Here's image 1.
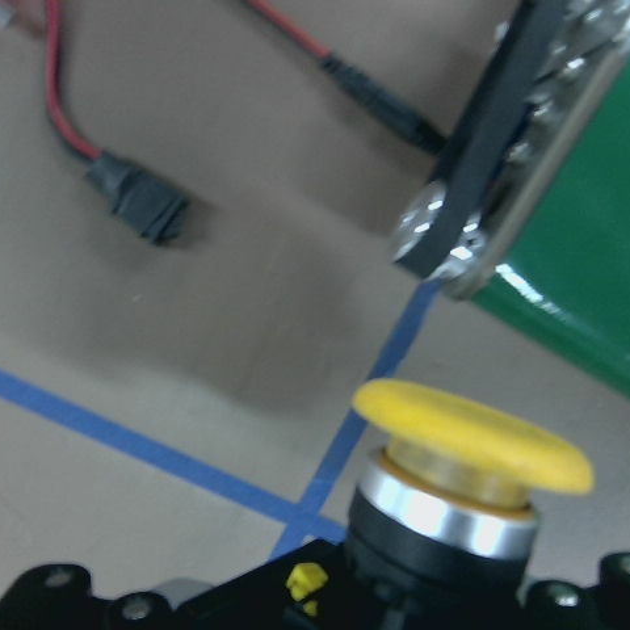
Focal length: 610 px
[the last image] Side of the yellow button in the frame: right.
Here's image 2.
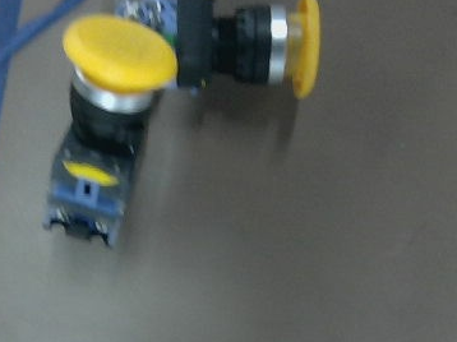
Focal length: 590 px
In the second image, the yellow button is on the left.
